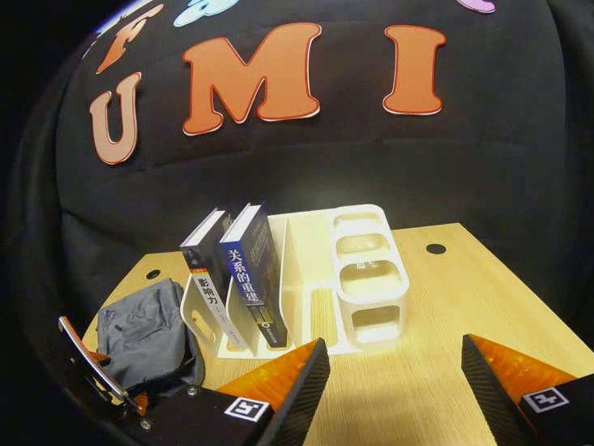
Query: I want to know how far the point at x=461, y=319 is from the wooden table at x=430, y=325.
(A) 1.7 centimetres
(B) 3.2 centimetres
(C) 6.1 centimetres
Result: C
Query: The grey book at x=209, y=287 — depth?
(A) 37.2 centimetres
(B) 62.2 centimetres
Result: A
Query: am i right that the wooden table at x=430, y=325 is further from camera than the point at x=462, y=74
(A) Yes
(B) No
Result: B
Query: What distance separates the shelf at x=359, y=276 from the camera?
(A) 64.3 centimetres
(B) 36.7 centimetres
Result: B
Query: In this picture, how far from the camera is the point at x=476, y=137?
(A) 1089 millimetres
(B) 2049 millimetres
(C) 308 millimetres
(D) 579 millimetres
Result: D
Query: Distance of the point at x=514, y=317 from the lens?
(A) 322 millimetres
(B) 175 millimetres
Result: A
